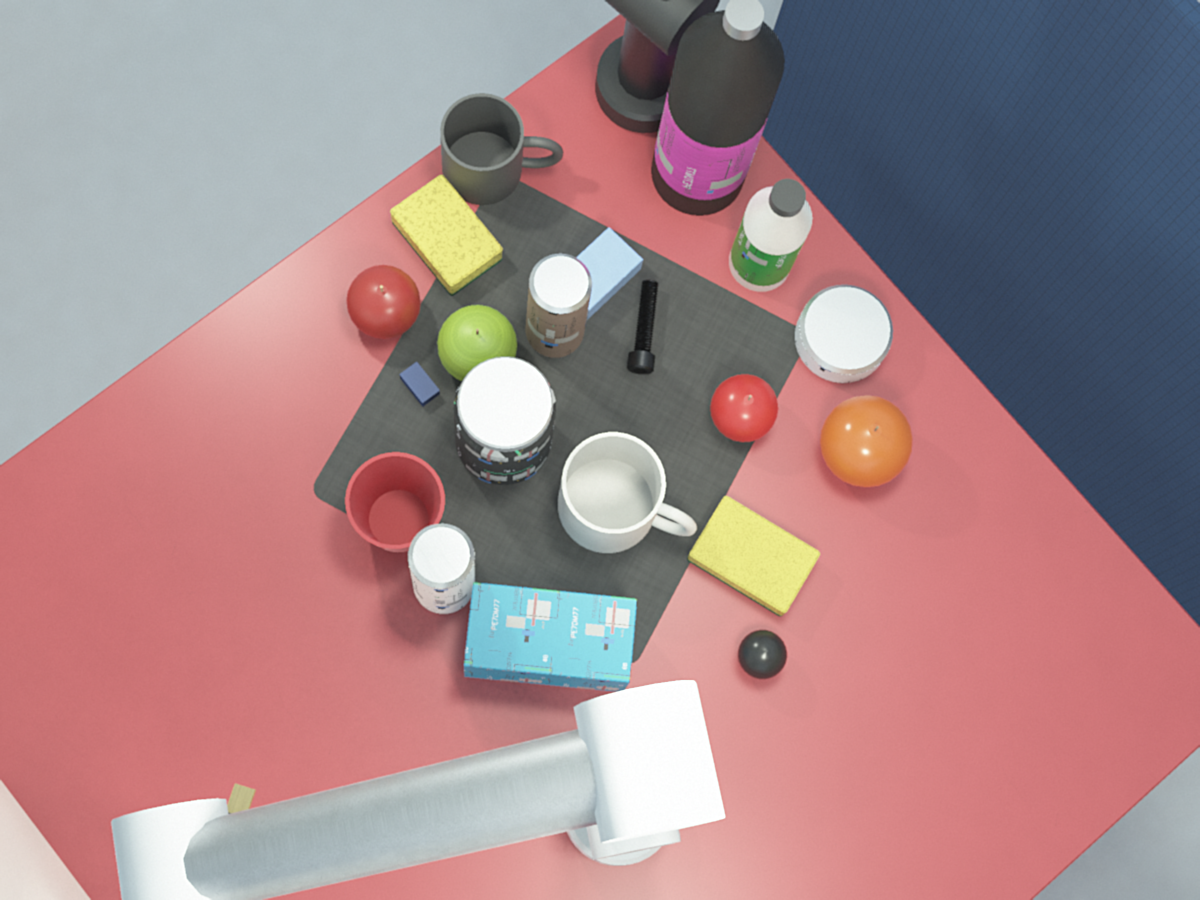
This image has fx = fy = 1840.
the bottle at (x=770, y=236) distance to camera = 158 cm
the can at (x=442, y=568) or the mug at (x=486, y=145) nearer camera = the can
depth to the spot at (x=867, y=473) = 160 cm
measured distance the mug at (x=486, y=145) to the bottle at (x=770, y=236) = 30 cm
